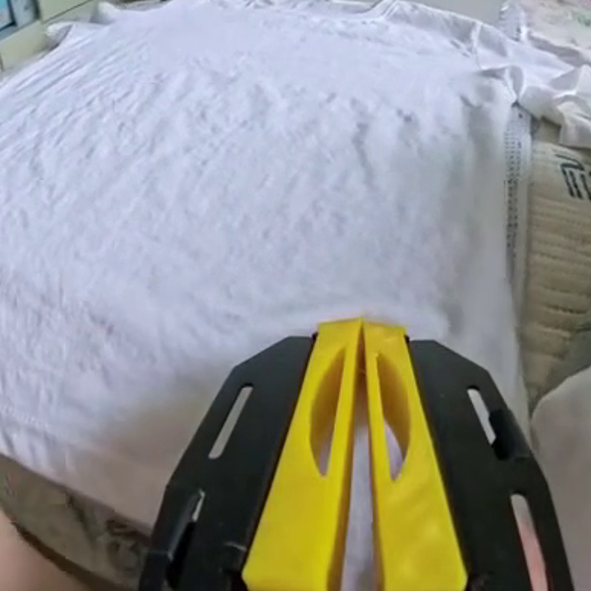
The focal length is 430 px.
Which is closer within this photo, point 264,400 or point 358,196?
point 264,400

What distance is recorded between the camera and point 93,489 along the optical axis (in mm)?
163

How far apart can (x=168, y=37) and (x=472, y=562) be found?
22.74 inches

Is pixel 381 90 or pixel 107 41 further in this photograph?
pixel 107 41

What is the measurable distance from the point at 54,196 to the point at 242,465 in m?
0.263

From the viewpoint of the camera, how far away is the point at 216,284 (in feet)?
0.723

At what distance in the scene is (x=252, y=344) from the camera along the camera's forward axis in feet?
0.649

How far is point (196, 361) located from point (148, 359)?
23 millimetres

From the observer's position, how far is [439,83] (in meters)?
0.390

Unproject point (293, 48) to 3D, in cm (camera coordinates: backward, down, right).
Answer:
(-43.7, -27.0, -0.9)

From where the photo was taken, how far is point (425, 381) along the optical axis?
0.300 ft

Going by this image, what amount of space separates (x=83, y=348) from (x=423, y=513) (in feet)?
0.600

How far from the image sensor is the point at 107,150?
0.301m

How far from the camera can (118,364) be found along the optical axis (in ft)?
0.632

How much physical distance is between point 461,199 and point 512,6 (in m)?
0.917

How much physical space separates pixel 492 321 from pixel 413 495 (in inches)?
6.12

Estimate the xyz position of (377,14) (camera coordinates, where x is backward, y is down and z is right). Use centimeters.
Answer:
(-54.6, -40.5, 10.4)

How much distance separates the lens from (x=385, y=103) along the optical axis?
0.351 m

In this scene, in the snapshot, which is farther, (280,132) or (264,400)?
(280,132)

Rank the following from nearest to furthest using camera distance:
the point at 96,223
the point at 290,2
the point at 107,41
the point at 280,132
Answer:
the point at 96,223, the point at 280,132, the point at 107,41, the point at 290,2

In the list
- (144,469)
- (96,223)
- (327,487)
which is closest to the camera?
(327,487)

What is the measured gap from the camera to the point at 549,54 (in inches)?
20.46

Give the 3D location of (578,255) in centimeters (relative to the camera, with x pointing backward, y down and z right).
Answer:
(-25.9, -3.2, 19.5)
